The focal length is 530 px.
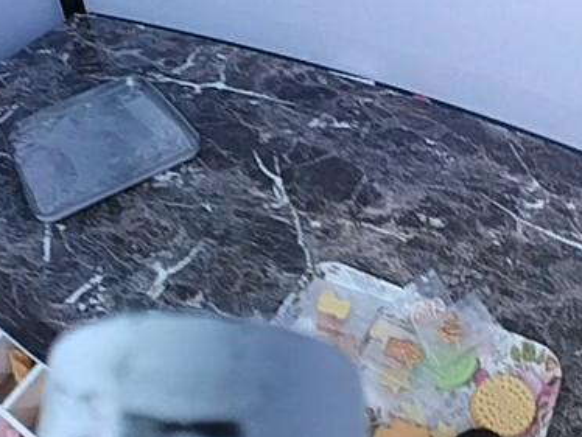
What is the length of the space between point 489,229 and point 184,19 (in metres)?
0.523

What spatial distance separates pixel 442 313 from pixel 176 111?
364 millimetres

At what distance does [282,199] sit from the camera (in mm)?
491

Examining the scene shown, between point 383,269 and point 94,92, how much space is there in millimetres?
416

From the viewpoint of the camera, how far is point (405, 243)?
45.3cm

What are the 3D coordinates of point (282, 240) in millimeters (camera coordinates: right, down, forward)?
(-7, 19, 459)

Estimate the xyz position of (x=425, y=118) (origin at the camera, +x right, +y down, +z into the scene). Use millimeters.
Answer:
(149, -107, 566)

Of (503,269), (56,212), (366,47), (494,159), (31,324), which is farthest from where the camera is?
(366,47)

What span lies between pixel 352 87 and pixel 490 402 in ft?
1.285

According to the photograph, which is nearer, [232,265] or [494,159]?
[232,265]

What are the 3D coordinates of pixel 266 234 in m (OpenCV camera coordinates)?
(-0.021, 0.013, 0.462)

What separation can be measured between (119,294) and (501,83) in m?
0.455

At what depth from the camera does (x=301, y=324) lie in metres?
0.396

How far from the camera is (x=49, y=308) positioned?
411 millimetres

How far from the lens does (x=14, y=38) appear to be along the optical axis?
74.0 cm

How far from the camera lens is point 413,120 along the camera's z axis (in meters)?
0.564

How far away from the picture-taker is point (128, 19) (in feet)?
2.543

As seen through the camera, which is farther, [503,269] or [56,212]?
[56,212]

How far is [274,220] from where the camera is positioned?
0.475 meters

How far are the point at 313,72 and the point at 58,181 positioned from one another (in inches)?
12.77

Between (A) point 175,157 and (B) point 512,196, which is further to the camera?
(A) point 175,157

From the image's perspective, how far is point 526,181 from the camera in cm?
50.1

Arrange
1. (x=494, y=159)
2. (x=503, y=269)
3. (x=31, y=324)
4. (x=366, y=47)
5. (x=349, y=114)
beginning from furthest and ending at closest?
(x=366, y=47)
(x=349, y=114)
(x=494, y=159)
(x=503, y=269)
(x=31, y=324)
